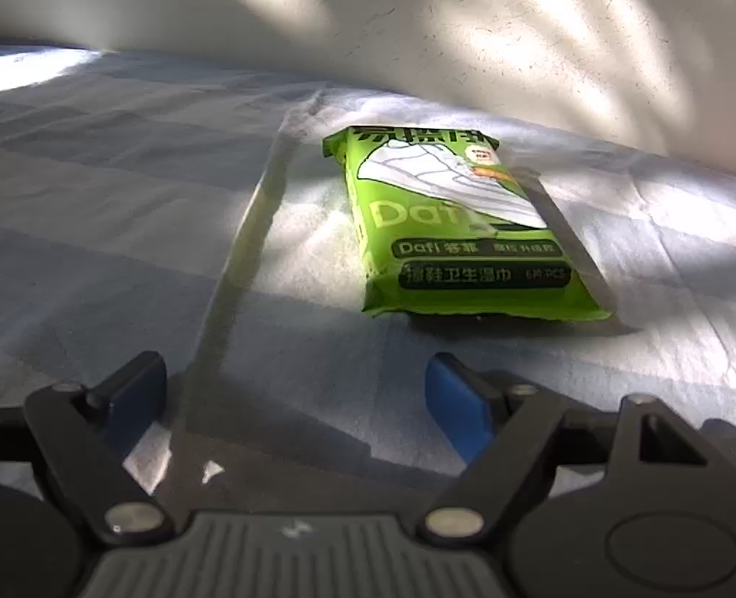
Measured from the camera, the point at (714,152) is 0.371 meters away.
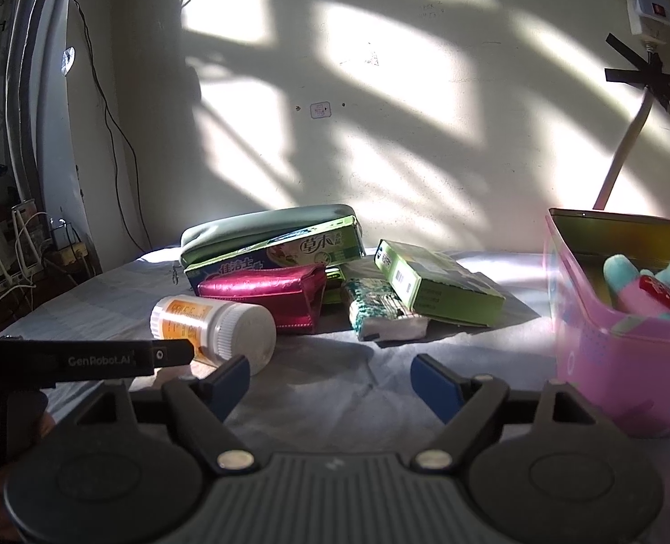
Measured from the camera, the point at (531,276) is 0.328 meters away.
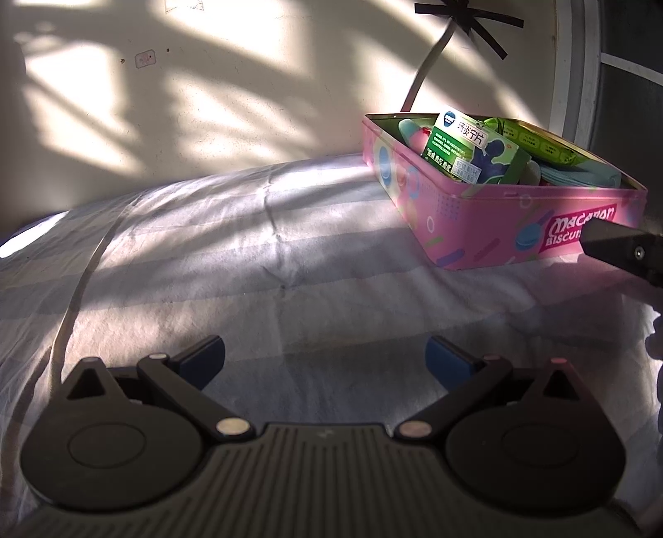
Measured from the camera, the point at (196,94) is 0.385 meters away.
